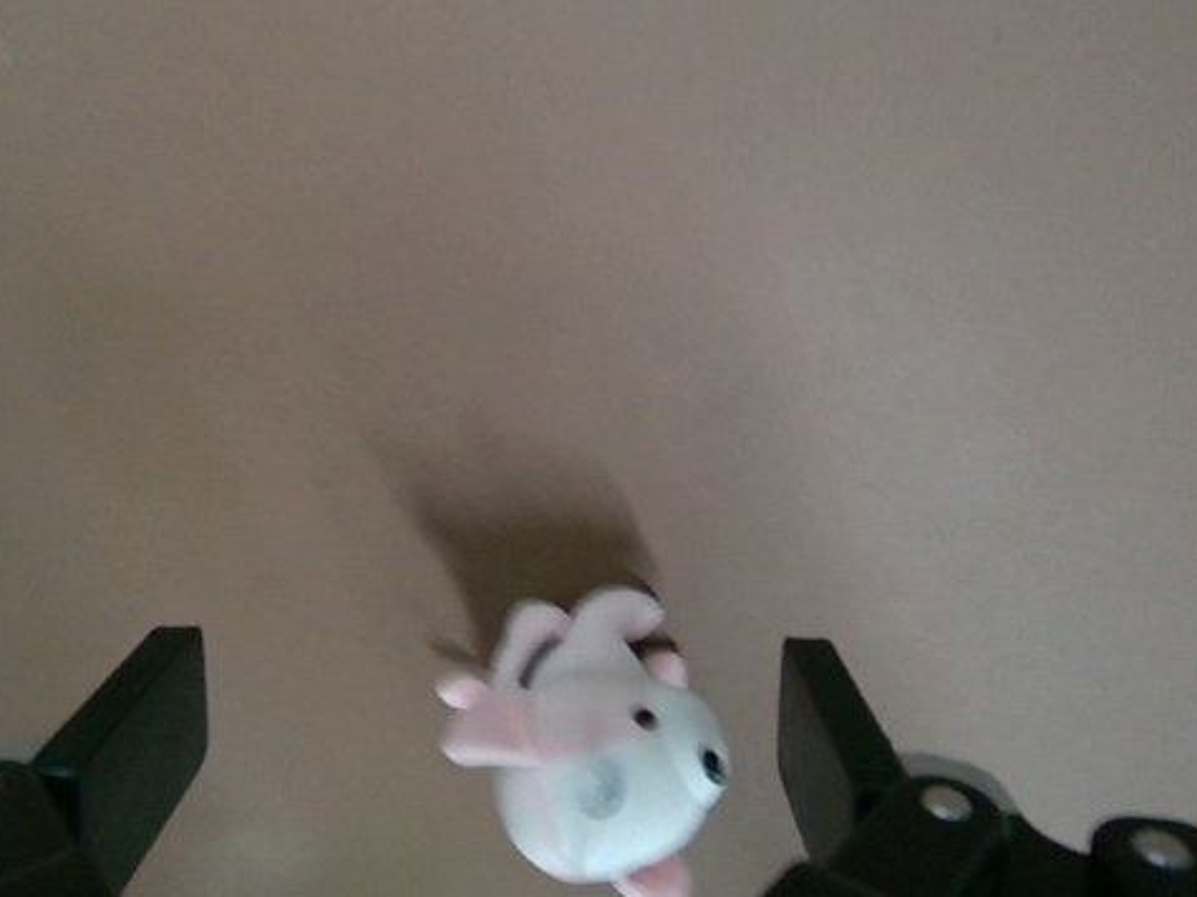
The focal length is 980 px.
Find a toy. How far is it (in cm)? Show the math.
Position in the image: (601, 744)
Edges: (507, 620), (679, 847)
Size in the image = √((679 − 507)² + (847 − 620)²) = 285 px
True size ≈ 14.4 cm
Distance = focal length × true size / size in the image = 980 × 14.4 / 285 = 49.5 cm
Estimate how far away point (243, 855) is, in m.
0.684
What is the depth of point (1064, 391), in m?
0.507
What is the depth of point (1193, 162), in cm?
45.8
